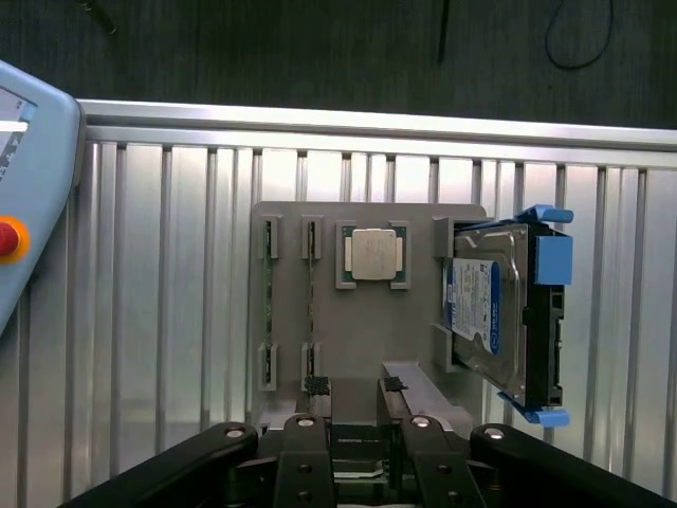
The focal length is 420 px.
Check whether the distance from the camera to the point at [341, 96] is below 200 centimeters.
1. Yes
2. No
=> 1
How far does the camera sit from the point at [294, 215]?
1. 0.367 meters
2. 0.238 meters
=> 1
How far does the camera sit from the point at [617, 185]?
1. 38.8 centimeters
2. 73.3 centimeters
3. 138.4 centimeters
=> 1
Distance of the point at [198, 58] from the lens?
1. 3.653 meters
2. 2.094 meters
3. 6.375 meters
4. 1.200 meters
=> 4
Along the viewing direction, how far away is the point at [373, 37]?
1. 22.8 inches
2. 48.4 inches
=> 2
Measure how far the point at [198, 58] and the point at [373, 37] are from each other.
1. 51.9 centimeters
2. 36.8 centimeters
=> 1
